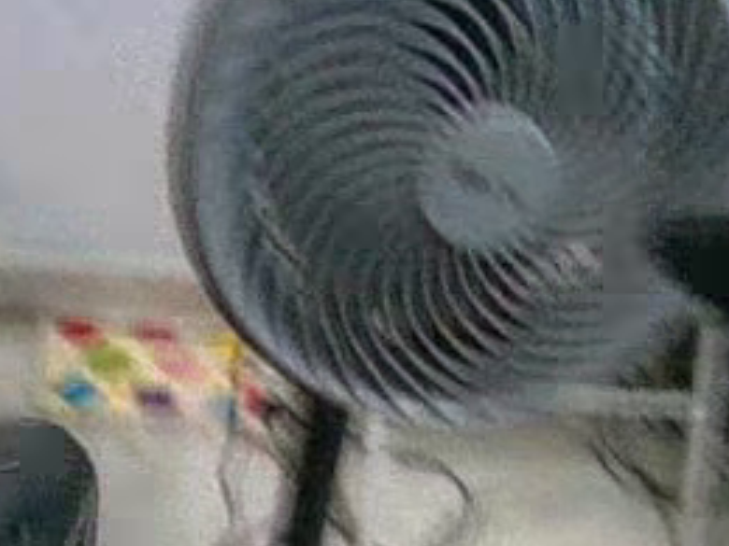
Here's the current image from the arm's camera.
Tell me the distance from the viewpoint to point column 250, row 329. 49.9 centimeters
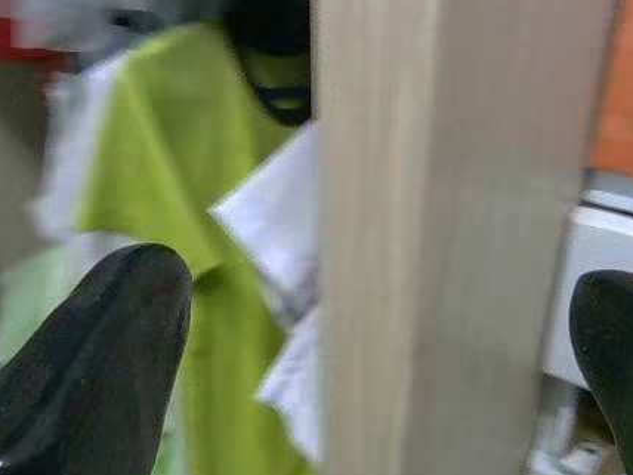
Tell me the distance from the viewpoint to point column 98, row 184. 46.9 centimeters
